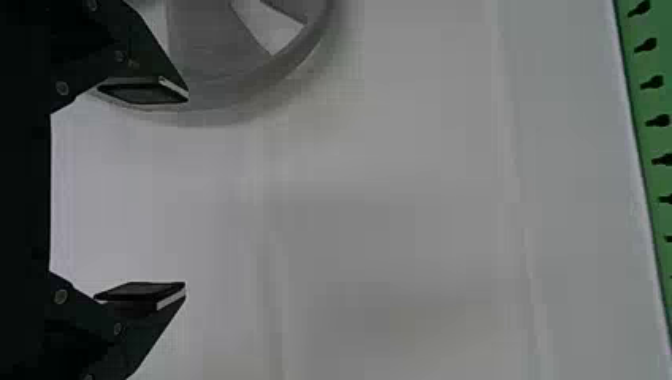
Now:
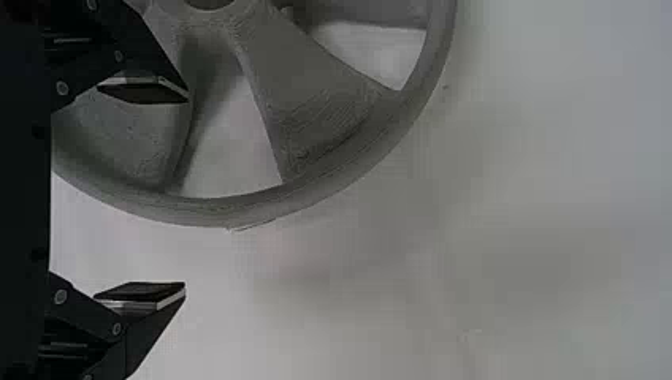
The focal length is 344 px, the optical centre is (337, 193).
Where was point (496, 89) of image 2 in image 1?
[344, 86]
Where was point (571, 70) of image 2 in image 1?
[393, 93]
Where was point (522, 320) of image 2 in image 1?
[311, 239]
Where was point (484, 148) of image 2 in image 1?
[323, 120]
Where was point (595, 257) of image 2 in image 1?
[368, 211]
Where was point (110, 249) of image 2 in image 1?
out of view
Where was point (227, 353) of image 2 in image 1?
[74, 207]
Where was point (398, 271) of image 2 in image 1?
[237, 183]
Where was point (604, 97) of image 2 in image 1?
[406, 117]
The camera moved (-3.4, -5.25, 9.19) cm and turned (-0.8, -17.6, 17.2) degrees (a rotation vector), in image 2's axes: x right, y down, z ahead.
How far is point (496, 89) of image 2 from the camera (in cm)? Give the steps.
In image 1: (344, 86)
Lens distortion: small
Without the rotation = (344, 86) rotated by (0.8, 17.6, -17.2) degrees = (417, 63)
Parallax in x = 417 - 496 = -79 px
Pixels from centre = 417 - 337 = 80 px
Depth = (focal length * move right - pixels from centre * move ahead) / parallax = (344 * (-3.4) - 80 * 9.19) / (-79) = (-1169.6 - 735.2) / (-79) = -1904.8 / (-79) = 24.1 cm
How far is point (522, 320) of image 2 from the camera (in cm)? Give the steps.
In image 1: (311, 239)
Lens distortion: small
Without the rotation = (311, 239) rotated by (0.8, 17.6, -17.2) degrees = (431, 225)
Parallax in y = 225 - 320 = -95 px
Pixels from centre = 225 - 193 = 32 px
Depth = (focal length * move down - pixels from centre * move ahead) / parallax = (344 * (-5.25) - 32 * 9.19) / (-95) = (-1806 - 294.08) / (-95) = -2100.08 / (-95) = 22.1 cm
